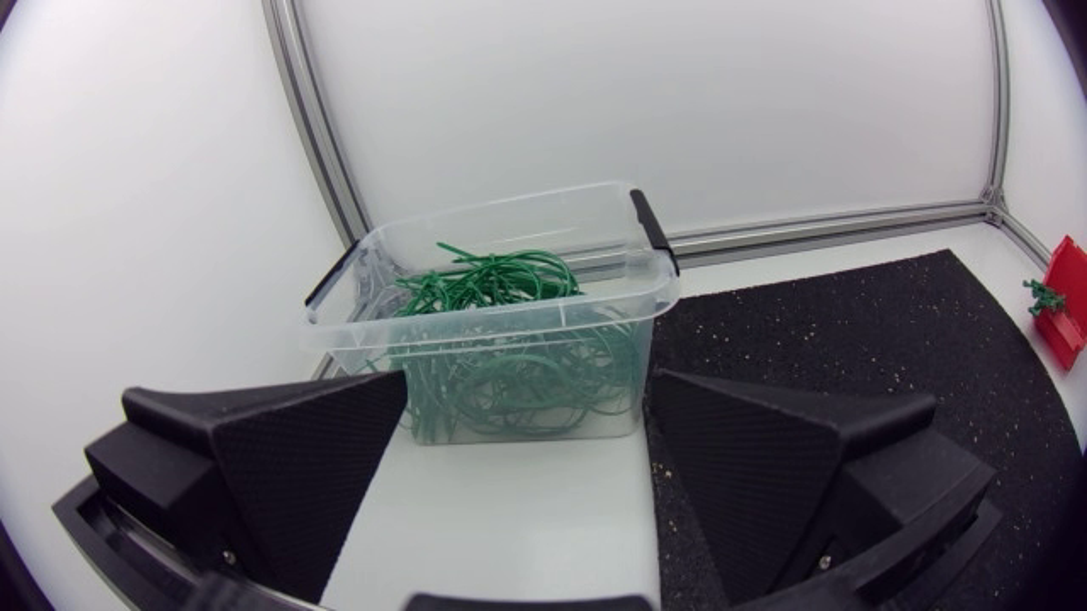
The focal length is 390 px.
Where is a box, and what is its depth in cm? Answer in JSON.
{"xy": [522, 370], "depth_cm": 26.7}
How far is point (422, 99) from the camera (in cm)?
46.6
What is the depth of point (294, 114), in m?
0.427
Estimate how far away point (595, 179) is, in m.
0.509
